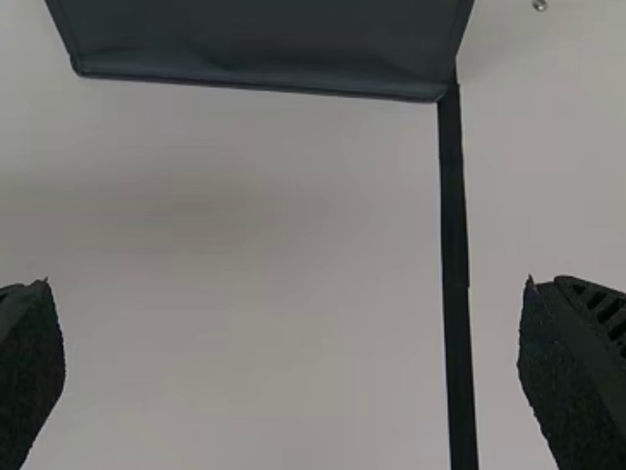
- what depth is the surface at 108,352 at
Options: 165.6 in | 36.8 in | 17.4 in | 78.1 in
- 17.4 in
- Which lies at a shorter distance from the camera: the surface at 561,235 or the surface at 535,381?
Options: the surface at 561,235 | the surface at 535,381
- the surface at 535,381
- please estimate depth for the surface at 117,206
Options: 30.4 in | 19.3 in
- 19.3 in
